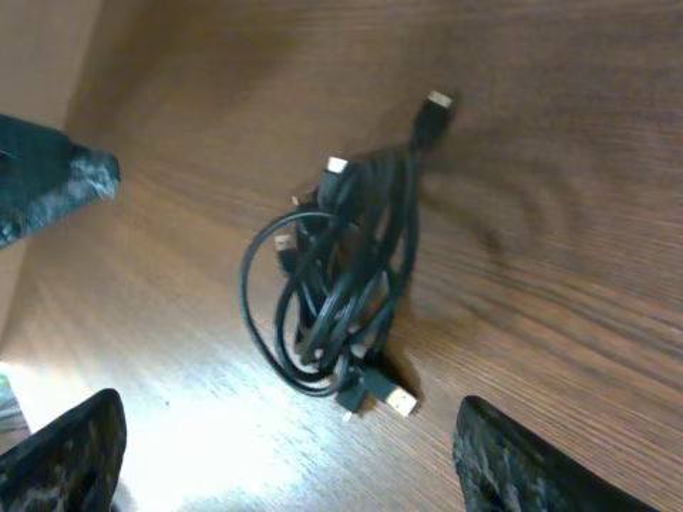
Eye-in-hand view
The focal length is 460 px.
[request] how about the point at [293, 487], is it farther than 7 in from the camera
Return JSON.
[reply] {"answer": true}
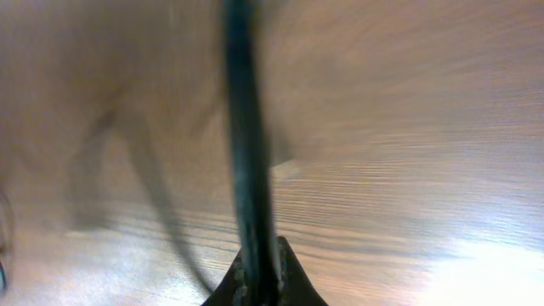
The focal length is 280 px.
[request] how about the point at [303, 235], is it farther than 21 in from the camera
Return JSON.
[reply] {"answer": false}
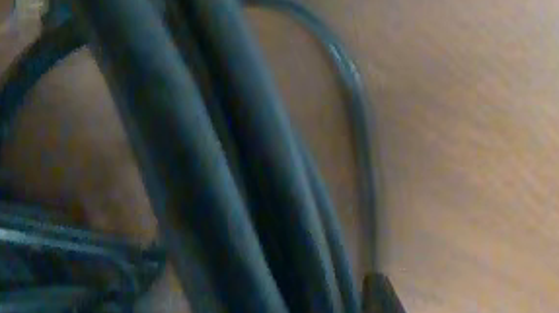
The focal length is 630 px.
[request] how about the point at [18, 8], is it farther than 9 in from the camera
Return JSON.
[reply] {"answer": false}
